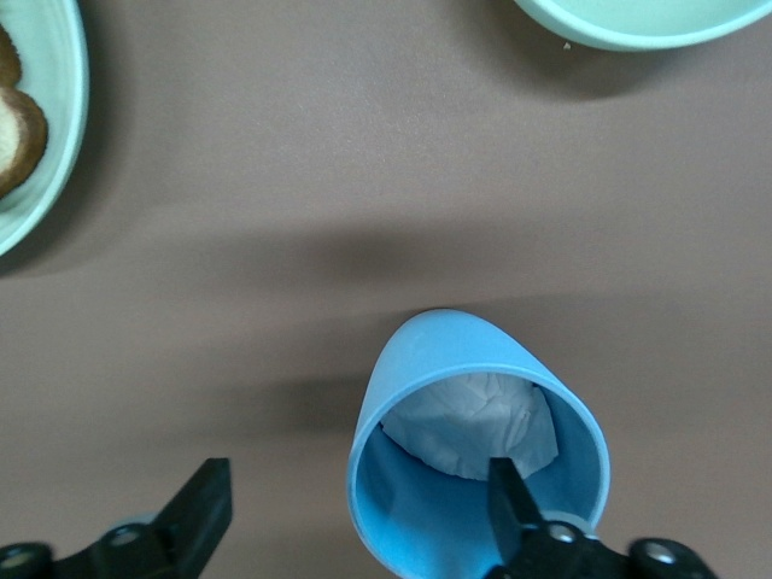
After a pan to centre the plate seen at x=44, y=29 that goes twice as far as needed, on which side of centre does the plate seen at x=44, y=29 end up, right or left?
right
If a grasp were aimed at the exact centre of this view, on which side of the gripper would the plate seen at x=44, y=29 be, left or right?
left
